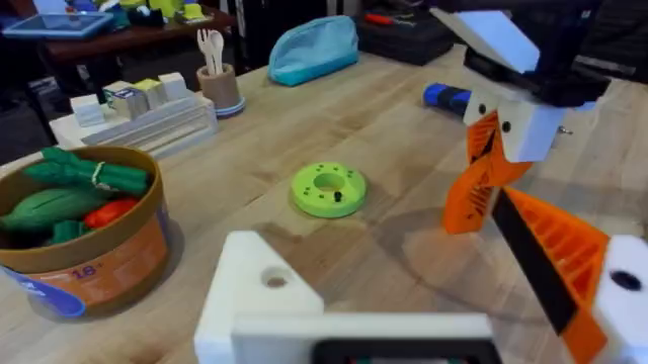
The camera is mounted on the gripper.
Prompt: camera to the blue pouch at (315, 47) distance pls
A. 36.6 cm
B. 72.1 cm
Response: B. 72.1 cm

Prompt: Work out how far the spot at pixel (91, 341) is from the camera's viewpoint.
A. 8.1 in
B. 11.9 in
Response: B. 11.9 in

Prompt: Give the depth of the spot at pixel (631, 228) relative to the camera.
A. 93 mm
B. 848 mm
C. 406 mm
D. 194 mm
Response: C. 406 mm

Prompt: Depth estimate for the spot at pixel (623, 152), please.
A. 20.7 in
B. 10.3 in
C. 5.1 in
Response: A. 20.7 in

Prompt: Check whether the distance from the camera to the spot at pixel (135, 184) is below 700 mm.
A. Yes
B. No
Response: A. Yes

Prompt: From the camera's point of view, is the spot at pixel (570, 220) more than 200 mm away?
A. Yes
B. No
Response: B. No

